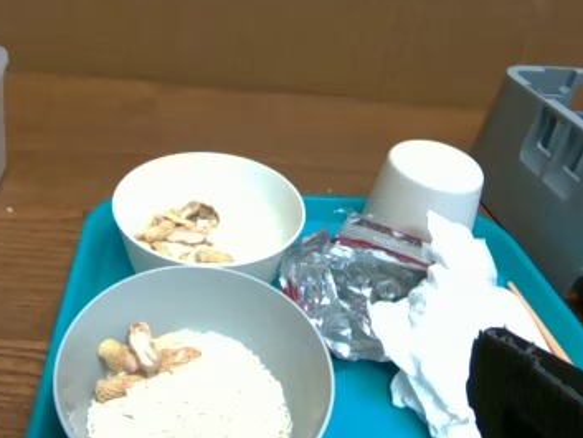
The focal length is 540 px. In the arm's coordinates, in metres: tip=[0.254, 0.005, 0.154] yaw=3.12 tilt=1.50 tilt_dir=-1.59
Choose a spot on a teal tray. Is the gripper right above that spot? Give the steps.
Teal tray: at (374, 428)
Spot straight below the gripper: below the image
Offset right in the image ≈ 0.094 m
Offset up in the image ≈ 0.094 m
Image right, in the arm's axes = (cos(yaw), sin(yaw)) = (cos(3.12), sin(3.12)) = (-1.000, 0.022)
Image up, in the arm's axes = (-sin(yaw), cos(yaw)) = (-0.022, -1.000)
Move = offset right × image right + offset up × image up = 0.094 × (-1.000, 0.022) + 0.094 × (-0.022, -1.000) = (-0.096, -0.092) m
New position = tip + move = (0.254, 0.005) + (-0.096, -0.092) = (0.158, -0.087) m
Length of the move = √((-0.096)² + (-0.092)²) = 0.133 m
Lined up (within 0.02 m)? 0.133 ≥ 0.02, so no
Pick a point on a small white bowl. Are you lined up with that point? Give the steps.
Small white bowl: at (223, 180)
Spot straight below the gripper: below the image
Offset right in the image ≈ 0.017 m
Offset up in the image ≈ 0.261 m
Image right, in the arm's axes = (cos(yaw), sin(yaw)) = (cos(3.12), sin(3.12)) = (-1.000, 0.022)
Image up, in the arm's axes = (-sin(yaw), cos(yaw)) = (-0.022, -1.000)
Move = offset right × image right + offset up × image up = 0.017 × (-1.000, 0.022) + 0.261 × (-0.022, -1.000) = (-0.023, -0.261) m
New position = tip + move = (0.254, 0.005) + (-0.023, -0.261) = (0.231, -0.256) m
Length of the move = √((-0.023)² + (-0.261)²) = 0.262 m
Lined up (within 0.02 m)? 0.262 ≥ 0.02, so no
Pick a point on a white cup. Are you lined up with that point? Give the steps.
White cup: at (430, 180)
Spot straight below the gripper: below the image
Offset right in the image ≈ 0.133 m
Offset up in the image ≈ 0.199 m
Image right, in the arm's axes = (cos(yaw), sin(yaw)) = (cos(3.12), sin(3.12)) = (-1.000, 0.022)
Image up, in the arm's axes = (-sin(yaw), cos(yaw)) = (-0.022, -1.000)
Move = offset right × image right + offset up × image up = 0.133 × (-1.000, 0.022) + 0.199 × (-0.022, -1.000) = (-0.137, -0.196) m
New position = tip + move = (0.254, 0.005) + (-0.137, -0.196) = (0.117, -0.191) m
Length of the move = √((-0.137)² + (-0.196)²) = 0.239 m
Lined up (within 0.02 m)? 0.239 ≥ 0.02, so no
